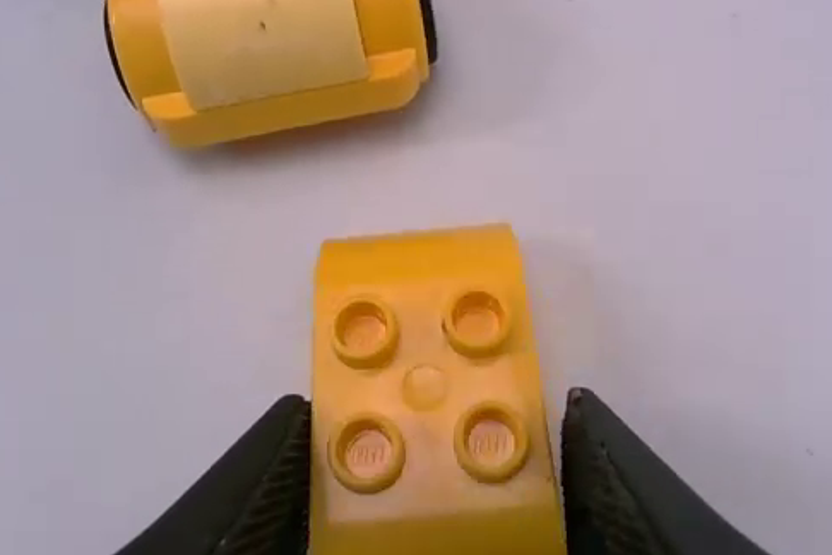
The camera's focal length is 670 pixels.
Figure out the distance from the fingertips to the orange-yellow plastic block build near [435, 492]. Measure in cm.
1.2 cm in a straight line.
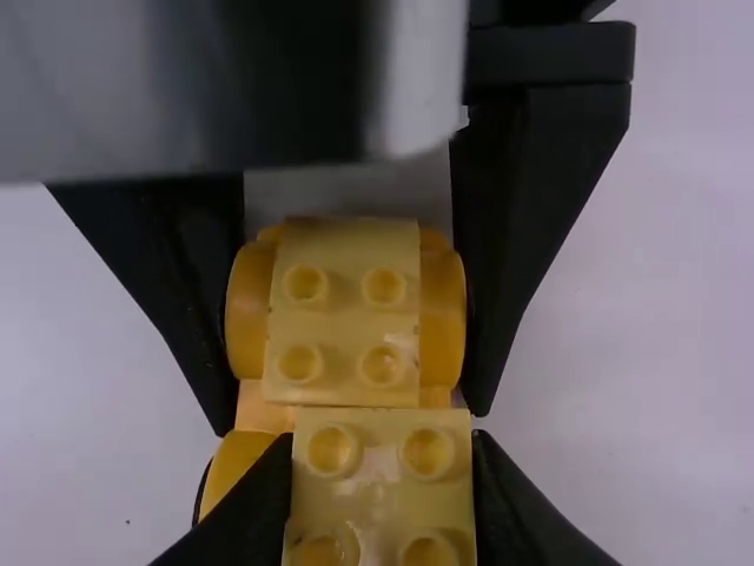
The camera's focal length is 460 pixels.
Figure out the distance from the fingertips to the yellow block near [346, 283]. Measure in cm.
3.7 cm in a straight line.
